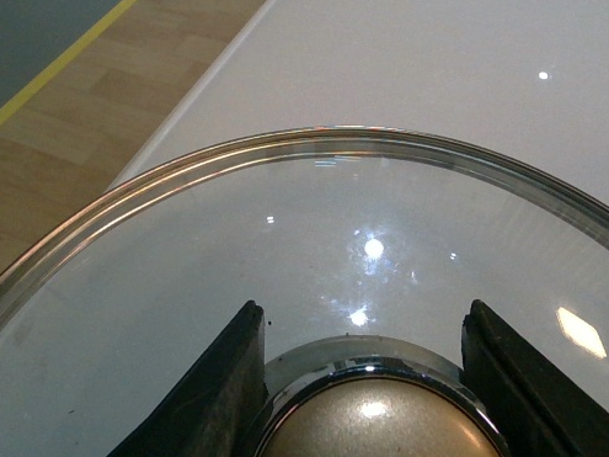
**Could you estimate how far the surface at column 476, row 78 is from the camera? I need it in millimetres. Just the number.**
347

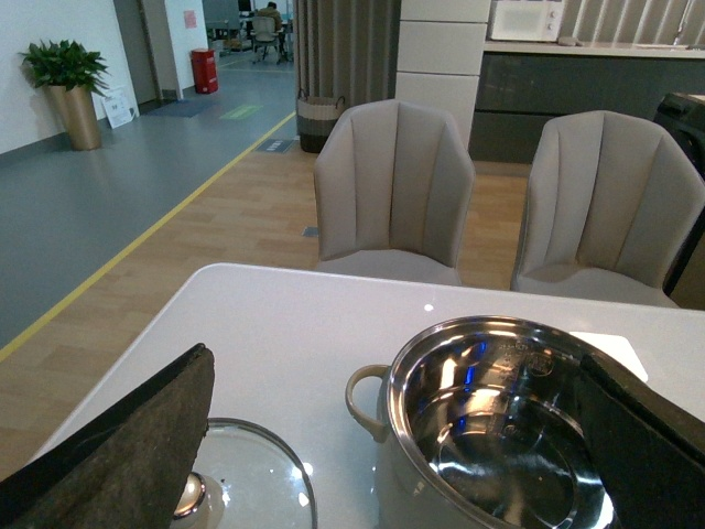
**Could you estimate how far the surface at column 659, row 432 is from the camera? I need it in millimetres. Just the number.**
75

